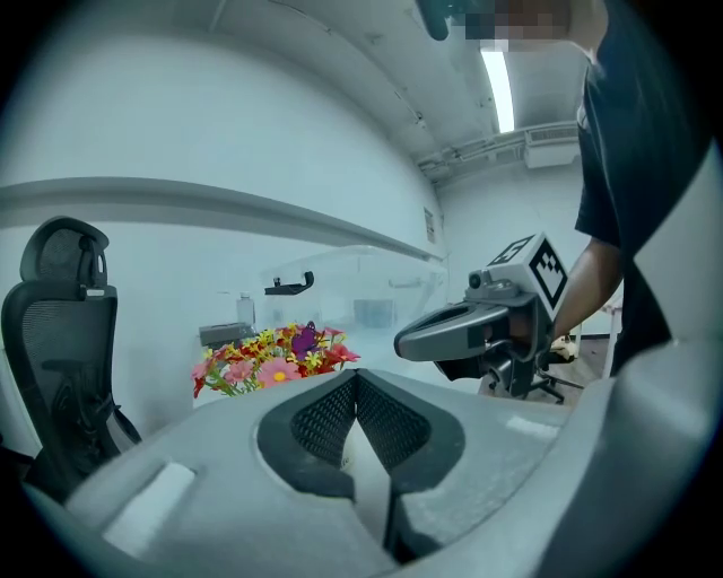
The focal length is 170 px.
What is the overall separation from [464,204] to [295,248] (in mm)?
3203

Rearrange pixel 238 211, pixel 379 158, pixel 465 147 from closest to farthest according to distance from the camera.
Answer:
1. pixel 238 211
2. pixel 379 158
3. pixel 465 147

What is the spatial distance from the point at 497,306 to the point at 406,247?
208.8 cm

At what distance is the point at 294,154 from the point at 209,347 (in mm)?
1176

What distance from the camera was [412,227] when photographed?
207.6cm

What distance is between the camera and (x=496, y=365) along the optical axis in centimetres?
13.3

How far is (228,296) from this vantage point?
0.782 meters

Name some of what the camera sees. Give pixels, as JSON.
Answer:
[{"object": "flowers", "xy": [273, 356]}]

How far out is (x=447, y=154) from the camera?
82.61 inches

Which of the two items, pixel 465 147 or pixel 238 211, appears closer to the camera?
pixel 238 211

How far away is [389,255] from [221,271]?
904 millimetres

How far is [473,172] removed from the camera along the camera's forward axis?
8.122ft

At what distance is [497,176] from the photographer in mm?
2251

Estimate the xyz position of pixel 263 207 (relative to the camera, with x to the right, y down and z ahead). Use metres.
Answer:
(-0.561, -0.476, 0.886)

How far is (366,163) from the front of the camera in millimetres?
1450

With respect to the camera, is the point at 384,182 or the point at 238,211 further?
the point at 384,182

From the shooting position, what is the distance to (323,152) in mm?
1079

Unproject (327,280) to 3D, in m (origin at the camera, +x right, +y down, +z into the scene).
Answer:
(-0.060, -0.013, 0.323)
